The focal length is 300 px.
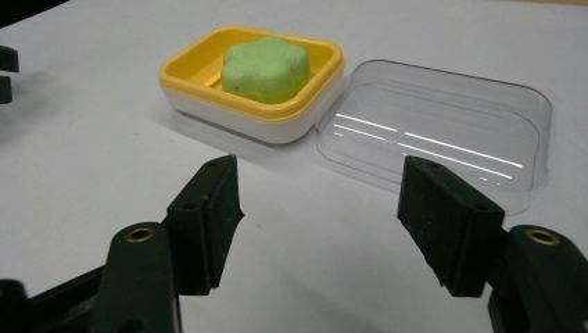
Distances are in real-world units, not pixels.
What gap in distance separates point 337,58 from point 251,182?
10.7 cm

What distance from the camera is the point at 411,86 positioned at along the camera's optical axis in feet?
0.79

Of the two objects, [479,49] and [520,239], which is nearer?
[520,239]

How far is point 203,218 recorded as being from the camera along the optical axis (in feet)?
0.23

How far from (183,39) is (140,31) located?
7.6cm

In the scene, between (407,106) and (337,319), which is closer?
(337,319)

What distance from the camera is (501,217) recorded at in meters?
0.07

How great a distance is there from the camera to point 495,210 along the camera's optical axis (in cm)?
6.8

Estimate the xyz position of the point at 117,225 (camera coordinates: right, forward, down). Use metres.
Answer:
(-0.108, 0.184, 0.036)

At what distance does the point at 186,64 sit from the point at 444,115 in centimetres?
20.6

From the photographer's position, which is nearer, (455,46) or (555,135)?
(555,135)

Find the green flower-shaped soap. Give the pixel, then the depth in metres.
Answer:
[265, 68], 0.200 metres

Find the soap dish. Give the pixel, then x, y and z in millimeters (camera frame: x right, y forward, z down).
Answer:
(243, 114), at (-32, 195, -33)

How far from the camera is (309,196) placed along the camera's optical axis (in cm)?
18.2

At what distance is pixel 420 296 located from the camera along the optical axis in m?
0.14

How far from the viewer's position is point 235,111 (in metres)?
0.20

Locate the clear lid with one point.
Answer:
(444, 132)

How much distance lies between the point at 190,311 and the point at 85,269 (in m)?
0.07

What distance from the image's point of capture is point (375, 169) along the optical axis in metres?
0.19

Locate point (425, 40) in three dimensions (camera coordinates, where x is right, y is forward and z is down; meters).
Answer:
(0.127, 0.289, -0.121)
